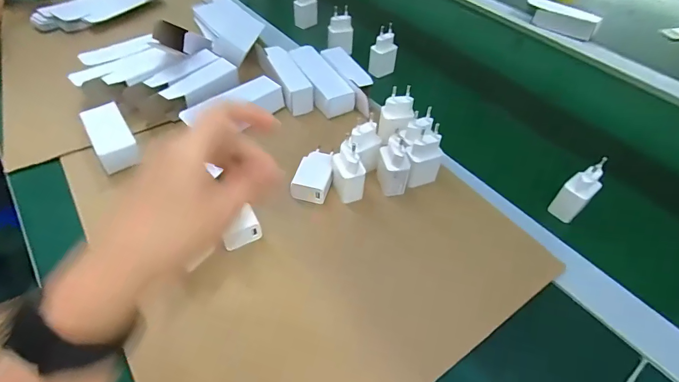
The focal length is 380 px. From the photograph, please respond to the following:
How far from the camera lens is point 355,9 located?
131.8 centimetres

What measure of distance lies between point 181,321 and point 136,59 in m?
0.412

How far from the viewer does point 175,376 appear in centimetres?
31.3

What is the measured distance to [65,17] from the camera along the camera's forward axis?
2.162 ft

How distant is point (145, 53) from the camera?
22.13 inches

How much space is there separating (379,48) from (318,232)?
1.131ft

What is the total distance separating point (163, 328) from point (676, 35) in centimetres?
101.2

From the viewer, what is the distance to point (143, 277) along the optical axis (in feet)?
0.669

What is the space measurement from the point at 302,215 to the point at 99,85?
333 millimetres

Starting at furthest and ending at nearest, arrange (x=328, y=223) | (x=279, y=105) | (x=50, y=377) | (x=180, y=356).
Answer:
(x=279, y=105) → (x=328, y=223) → (x=180, y=356) → (x=50, y=377)

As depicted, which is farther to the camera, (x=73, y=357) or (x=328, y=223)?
(x=328, y=223)

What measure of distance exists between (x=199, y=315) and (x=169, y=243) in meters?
0.158

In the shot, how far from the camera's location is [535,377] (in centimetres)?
32.3

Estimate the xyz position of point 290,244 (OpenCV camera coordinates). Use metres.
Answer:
(-0.052, 0.057, 0.400)

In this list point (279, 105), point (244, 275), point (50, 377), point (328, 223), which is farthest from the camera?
point (279, 105)

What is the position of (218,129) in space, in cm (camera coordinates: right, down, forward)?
(-6.9, -3.5, 21.5)

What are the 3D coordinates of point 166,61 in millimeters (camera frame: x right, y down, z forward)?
(-243, -181, 529)

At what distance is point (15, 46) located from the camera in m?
0.635

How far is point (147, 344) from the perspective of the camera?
31.1 cm

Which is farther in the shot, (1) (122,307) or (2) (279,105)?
(2) (279,105)

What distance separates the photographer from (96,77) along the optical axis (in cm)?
51.1

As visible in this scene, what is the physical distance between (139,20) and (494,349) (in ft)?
2.614
